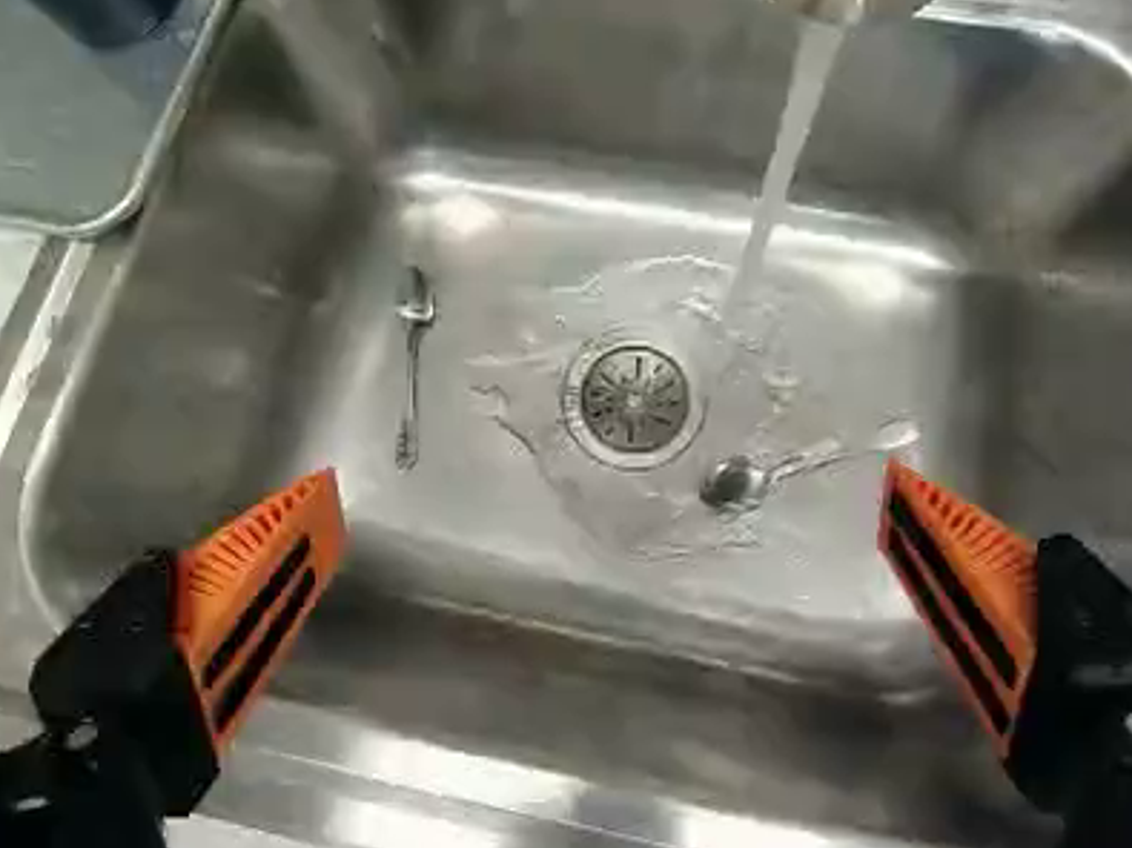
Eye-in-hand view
Compared to 26 centimeters, is the drain at pixel (631, 413) wider?
A: Yes
B: No
-> B: No
Give the depth of the drain at pixel (631, 413) relative to the camera.
A: 55 centimeters
B: 35 centimeters
C: 23 centimeters
-> A: 55 centimeters
please estimate depth for the spoon at pixel (416, 305)
A: 101 centimeters
B: 56 centimeters
-> B: 56 centimeters
